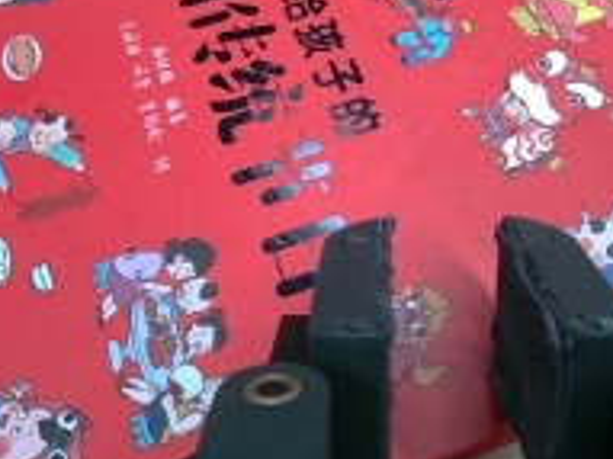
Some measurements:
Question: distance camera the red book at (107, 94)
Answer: The depth is 14.7 cm.

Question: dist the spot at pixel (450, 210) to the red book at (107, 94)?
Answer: Looks like 7.4 cm.

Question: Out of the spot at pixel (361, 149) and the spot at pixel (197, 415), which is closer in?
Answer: The spot at pixel (197, 415), it seems.

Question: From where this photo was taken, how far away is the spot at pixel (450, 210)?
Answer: Its depth is about 12.2 cm.

